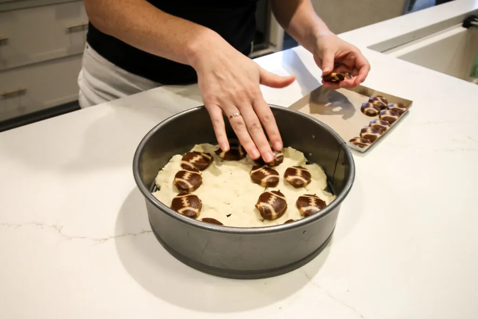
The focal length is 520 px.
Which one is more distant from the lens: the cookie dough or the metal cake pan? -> The cookie dough
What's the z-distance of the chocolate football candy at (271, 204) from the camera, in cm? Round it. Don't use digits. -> Sixty-one centimetres
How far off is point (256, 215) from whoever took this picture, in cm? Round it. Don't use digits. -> Sixty-two centimetres
